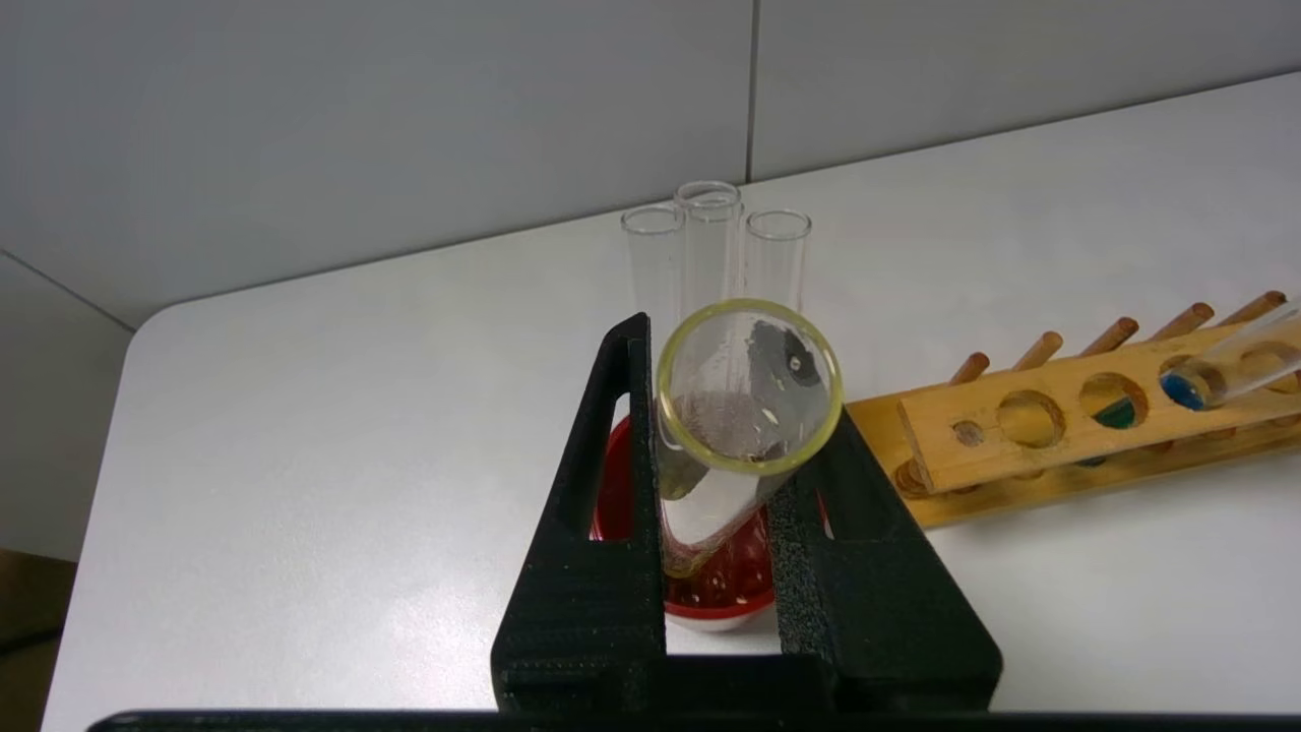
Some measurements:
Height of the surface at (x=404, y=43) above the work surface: 134 millimeters
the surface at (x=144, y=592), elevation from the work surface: 0 millimeters
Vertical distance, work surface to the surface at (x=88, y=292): 22 millimeters
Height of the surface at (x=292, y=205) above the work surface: 56 millimeters
